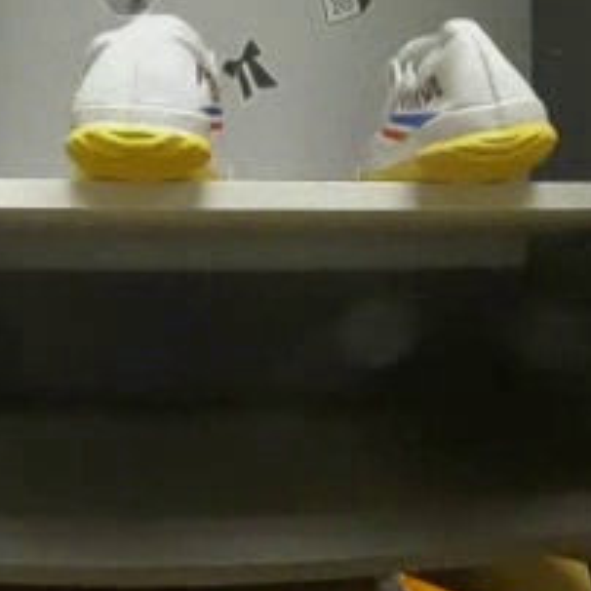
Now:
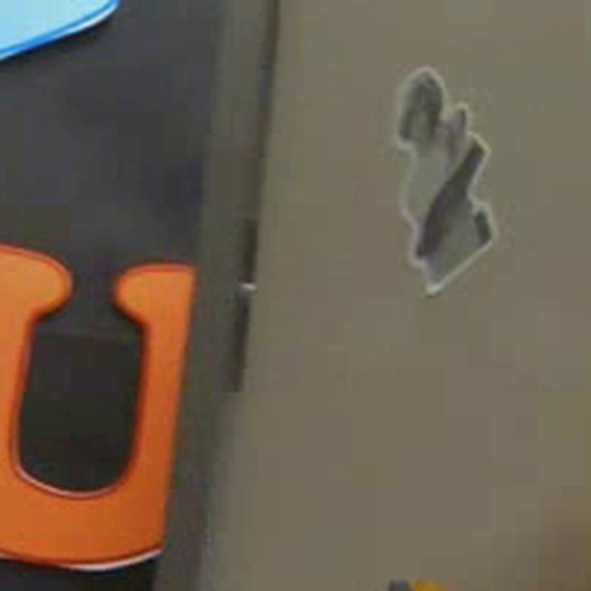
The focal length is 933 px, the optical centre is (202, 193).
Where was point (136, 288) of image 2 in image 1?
out of view
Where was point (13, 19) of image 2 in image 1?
out of view
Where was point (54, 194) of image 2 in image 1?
out of view
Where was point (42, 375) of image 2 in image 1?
out of view
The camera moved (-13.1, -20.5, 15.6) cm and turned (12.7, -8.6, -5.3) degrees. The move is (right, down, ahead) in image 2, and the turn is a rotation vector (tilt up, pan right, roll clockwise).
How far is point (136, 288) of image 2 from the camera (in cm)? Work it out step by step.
In image 1: out of view, so can't triangulate
Depth: about 78.9 cm
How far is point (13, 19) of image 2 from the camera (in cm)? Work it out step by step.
In image 1: out of view, so can't triangulate
Depth: about 85.4 cm
